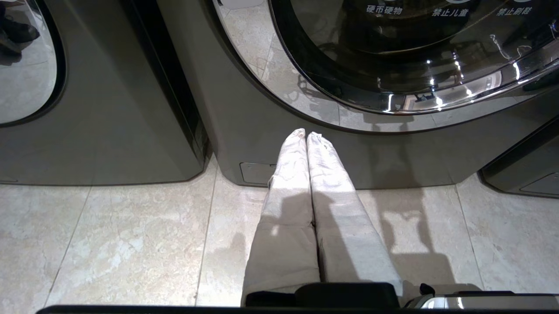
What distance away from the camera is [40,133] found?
55.1 centimetres

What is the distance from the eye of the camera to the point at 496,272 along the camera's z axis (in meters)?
0.692

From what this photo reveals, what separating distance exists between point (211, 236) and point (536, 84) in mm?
702

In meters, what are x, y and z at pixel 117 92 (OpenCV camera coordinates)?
(-0.263, -0.106, 0.463)

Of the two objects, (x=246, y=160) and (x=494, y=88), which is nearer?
(x=494, y=88)

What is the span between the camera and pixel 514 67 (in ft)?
1.329

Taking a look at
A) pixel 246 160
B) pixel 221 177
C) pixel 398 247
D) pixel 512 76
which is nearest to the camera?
pixel 512 76

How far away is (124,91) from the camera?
1.516 feet

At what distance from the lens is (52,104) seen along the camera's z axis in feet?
1.568

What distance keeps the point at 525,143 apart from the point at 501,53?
1.261 feet

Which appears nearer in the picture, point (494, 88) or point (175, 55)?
point (494, 88)

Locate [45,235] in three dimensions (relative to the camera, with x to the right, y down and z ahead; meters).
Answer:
(-0.609, 0.201, 0.738)

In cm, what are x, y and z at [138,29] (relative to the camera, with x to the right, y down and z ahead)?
(-19.9, -18.0, 40.0)

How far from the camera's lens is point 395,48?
0.394 metres

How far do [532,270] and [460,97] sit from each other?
0.562m

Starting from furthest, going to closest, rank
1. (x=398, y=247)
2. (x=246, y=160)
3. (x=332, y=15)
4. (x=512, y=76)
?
(x=398, y=247) → (x=246, y=160) → (x=512, y=76) → (x=332, y=15)

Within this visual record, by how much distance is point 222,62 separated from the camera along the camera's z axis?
39.3 centimetres

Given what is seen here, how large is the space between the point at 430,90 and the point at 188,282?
0.647 m

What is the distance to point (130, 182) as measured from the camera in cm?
75.9

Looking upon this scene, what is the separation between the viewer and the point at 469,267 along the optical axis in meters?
0.696

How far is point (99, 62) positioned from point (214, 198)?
454mm

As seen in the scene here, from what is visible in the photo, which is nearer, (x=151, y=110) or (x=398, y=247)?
(x=151, y=110)

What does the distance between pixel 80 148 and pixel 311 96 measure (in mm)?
503
